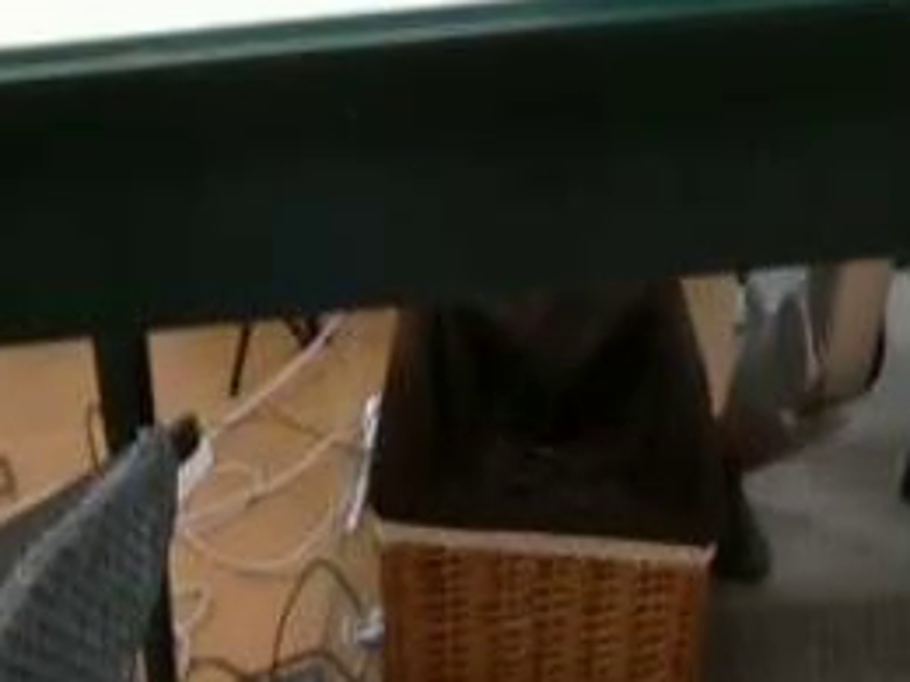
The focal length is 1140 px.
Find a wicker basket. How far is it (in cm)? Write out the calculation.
Location: (533, 641)
Edges: (391, 631), (698, 658)
Span in pixels = sqrt((698 - 391)^2 + (658 - 631)^2) = 308 px
True span: about 28.7 cm
Depth = focal length * true span / span in pixels = 1140 * 28.7 / 308 = 106.2 cm
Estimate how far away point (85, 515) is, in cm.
10.1
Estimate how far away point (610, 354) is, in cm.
137.9
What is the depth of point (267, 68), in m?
0.199
